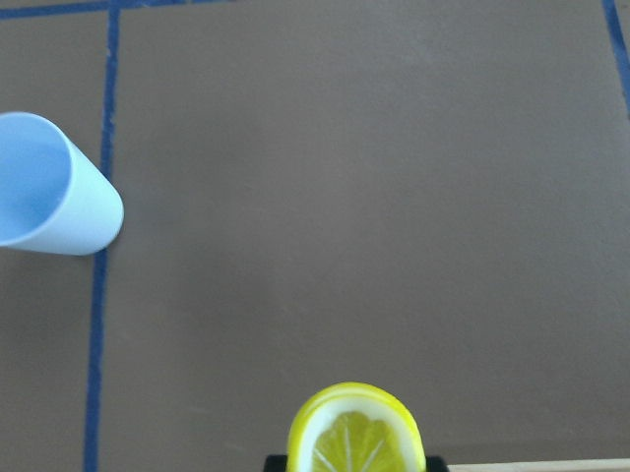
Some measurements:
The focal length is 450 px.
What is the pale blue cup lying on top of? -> A dark surface and blue tape
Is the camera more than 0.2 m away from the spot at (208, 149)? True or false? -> true
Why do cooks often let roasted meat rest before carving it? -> Resting helps the meat hold on to its juices when it is cut.
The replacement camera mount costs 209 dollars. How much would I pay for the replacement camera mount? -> The replacement camera mount costs 209 dollars.
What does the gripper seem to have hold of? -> A yellow lemon-like object
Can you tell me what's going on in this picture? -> A light blue cup lies on its side on a dark surface marked with blue lines, and a yellow object resembling a lemon half or slice is at the bottom edge.
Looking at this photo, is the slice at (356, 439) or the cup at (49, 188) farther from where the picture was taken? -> cup
